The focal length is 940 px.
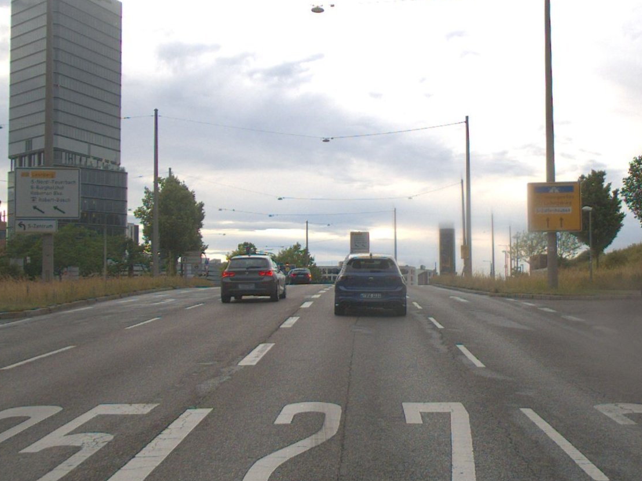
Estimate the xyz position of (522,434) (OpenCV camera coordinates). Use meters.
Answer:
(1.68, 1.54, 7.70)

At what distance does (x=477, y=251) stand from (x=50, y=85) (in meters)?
36.8

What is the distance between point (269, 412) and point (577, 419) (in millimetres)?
2885

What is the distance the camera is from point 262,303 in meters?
28.7

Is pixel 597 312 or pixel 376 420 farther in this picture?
pixel 597 312

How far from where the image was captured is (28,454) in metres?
7.44

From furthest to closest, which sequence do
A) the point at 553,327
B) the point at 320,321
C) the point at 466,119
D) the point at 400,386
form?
1. the point at 466,119
2. the point at 320,321
3. the point at 553,327
4. the point at 400,386

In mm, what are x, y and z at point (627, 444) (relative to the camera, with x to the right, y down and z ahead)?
(2430, 1544, 7277)

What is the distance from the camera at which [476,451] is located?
281 inches

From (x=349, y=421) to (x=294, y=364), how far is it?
14.8 ft

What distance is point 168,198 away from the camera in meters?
78.0

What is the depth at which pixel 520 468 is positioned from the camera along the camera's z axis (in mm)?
6491

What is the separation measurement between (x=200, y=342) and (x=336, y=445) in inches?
361

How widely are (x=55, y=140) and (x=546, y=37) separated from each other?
18894 millimetres

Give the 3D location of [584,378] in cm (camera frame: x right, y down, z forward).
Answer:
(326, 163, 1136)

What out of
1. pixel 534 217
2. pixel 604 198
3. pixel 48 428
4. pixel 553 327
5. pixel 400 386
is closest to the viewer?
pixel 48 428

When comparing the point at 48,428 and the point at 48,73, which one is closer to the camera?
the point at 48,428

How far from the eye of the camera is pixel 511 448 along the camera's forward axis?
7.21m

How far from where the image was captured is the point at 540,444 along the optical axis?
728 centimetres

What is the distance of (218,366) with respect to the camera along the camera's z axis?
12826 millimetres

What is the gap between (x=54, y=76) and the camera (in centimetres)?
3581

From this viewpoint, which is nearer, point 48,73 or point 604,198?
point 48,73

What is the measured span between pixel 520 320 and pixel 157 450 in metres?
14.5
